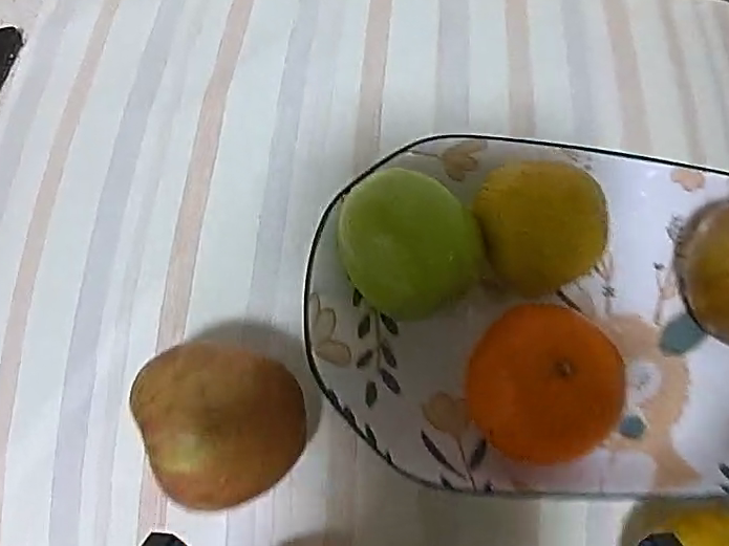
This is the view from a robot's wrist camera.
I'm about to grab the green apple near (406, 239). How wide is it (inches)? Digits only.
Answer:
2.0
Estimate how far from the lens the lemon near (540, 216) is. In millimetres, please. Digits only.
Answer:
240
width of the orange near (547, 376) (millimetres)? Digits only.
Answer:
60
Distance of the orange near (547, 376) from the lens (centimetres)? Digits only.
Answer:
22.4
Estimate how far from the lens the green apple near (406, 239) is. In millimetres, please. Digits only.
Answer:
231
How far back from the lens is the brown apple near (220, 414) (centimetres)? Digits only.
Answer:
21.3
